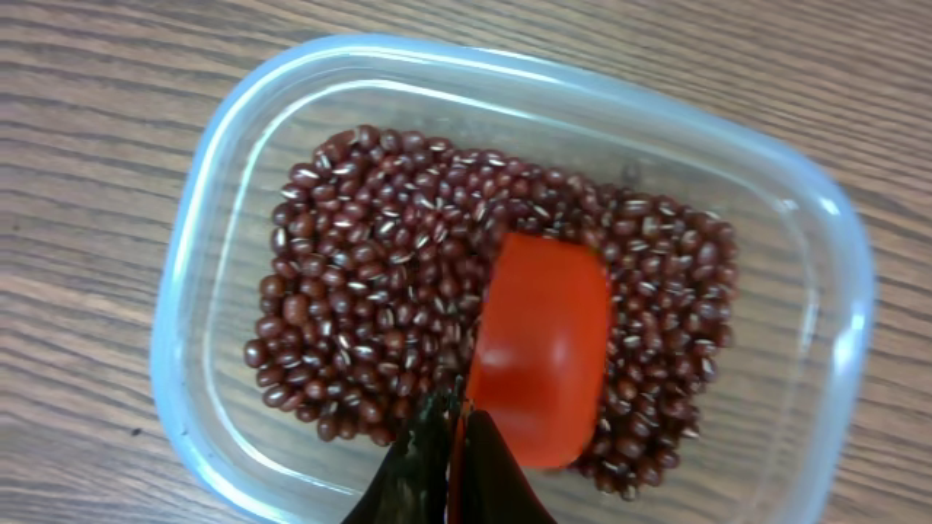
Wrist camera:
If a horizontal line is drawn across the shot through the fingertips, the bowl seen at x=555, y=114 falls above it.
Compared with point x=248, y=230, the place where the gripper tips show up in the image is lower.
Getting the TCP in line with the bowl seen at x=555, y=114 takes 0.03 metres right and 0.05 metres up.
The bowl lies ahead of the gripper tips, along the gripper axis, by 0.11 metres.
